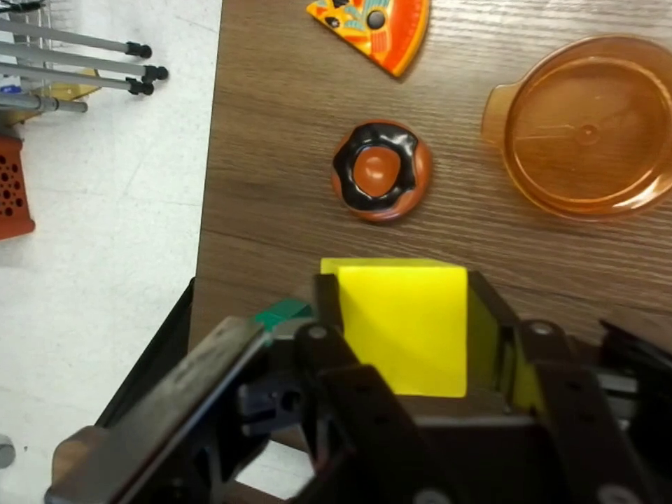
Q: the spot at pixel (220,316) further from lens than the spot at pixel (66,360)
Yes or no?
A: No
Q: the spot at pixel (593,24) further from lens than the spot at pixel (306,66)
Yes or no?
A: No
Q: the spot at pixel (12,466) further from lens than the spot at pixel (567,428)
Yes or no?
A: Yes
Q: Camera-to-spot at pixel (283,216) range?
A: It's about 0.342 m away.
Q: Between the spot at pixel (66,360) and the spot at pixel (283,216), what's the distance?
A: Best guess: 1.223 m.
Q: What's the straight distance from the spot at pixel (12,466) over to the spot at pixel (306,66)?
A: 1.616 m
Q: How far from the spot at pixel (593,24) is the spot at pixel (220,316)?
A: Approximately 0.291 m.
